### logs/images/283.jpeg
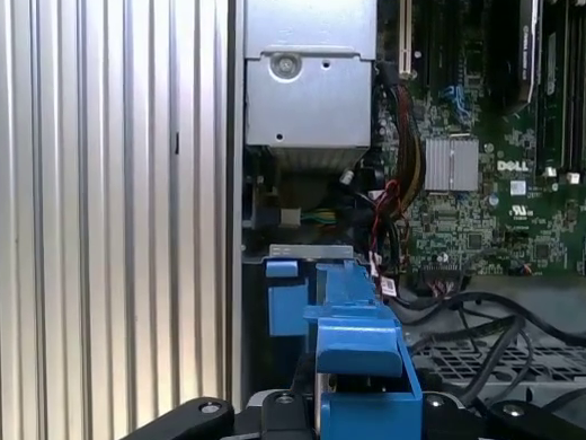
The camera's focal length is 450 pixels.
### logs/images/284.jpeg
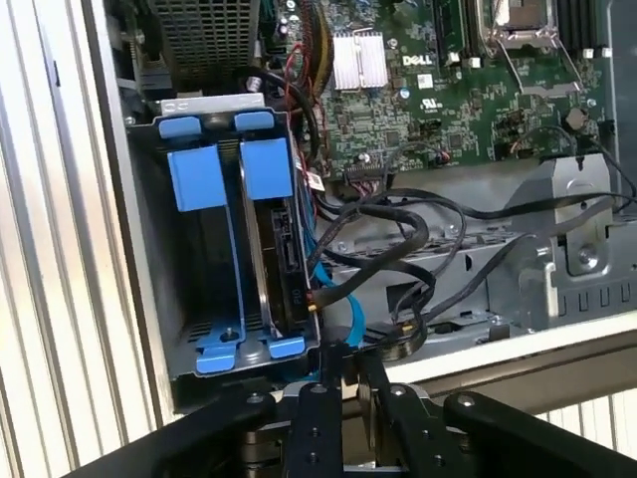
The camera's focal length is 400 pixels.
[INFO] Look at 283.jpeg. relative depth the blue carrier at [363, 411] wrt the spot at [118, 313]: -28.9 centimeters
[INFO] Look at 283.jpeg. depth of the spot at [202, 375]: 38.5 centimeters
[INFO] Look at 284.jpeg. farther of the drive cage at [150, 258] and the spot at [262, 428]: the drive cage at [150, 258]
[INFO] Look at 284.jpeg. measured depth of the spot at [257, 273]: 18.9 centimeters
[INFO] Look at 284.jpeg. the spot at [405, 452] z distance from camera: 7.8 centimeters
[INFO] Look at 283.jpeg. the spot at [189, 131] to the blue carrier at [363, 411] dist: 32.9 centimeters
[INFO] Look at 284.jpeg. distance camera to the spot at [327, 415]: 9.2 centimeters
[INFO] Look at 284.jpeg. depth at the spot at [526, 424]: 8.6 centimeters
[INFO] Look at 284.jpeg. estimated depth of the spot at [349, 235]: 34.3 centimeters
